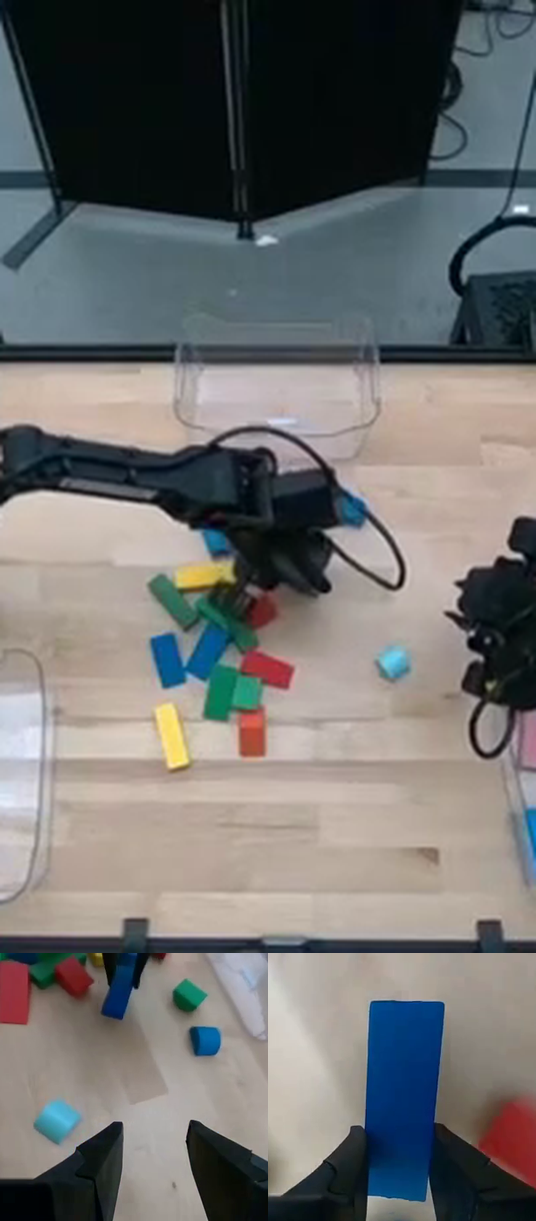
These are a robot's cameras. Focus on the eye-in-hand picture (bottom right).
1. Is the blue bar at column 403, row 1092 more remote from the camera than pixel column 282, row 1026?
No
2. Camera distance of pixel column 449, row 1040, in centimeters?
13.4cm
3. depth from camera for pixel column 437, row 1146
(in centimeters)
9.0cm
4. Which is closer to the camera if you compare pixel column 474, row 1194 and pixel column 334, row 1113?
Pixel column 474, row 1194
5. Estimate depth: pixel column 496, row 1142. (in centimeters)
11.8cm
6. Estimate depth: pixel column 481, row 1067. (in centimeters)
13.5cm
